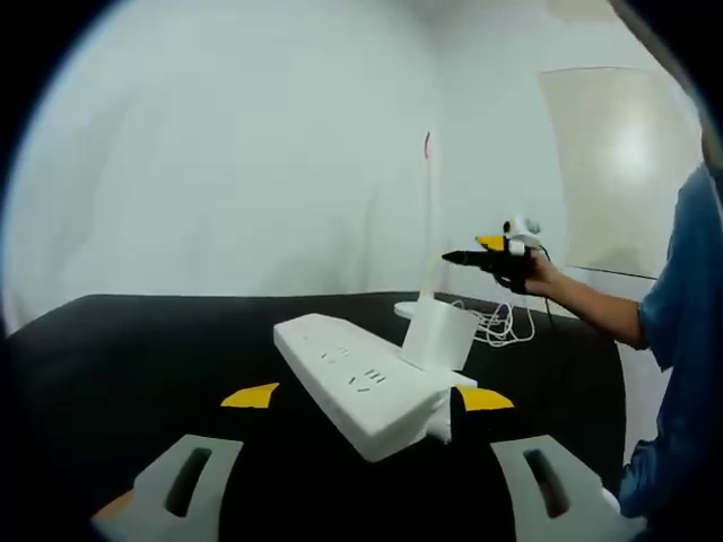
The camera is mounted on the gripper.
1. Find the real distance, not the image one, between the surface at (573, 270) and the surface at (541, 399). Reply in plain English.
Close to 24.1 inches.
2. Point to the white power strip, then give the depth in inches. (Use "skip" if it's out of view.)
(350, 378), 6.4 inches
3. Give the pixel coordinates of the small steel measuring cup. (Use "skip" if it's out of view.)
skip
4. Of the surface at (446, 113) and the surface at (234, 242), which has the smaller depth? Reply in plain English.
Should be the surface at (234, 242).
